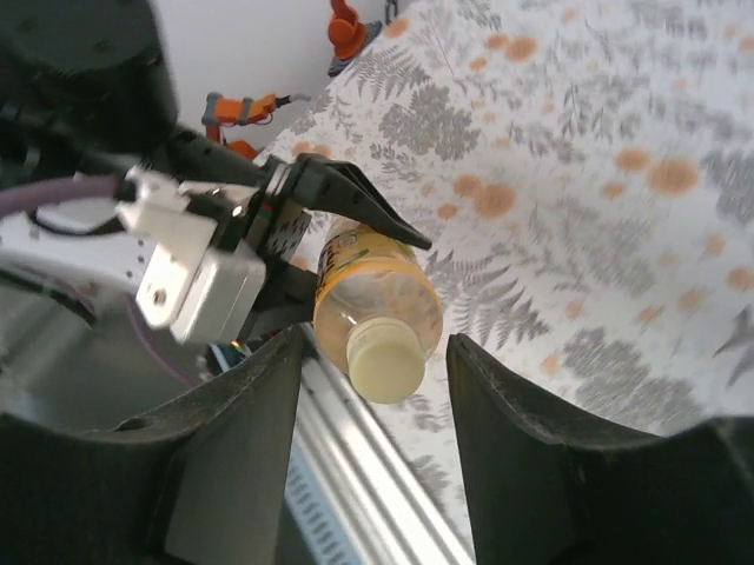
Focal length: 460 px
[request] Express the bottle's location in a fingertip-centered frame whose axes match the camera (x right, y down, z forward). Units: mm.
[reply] (1, -6, 59)
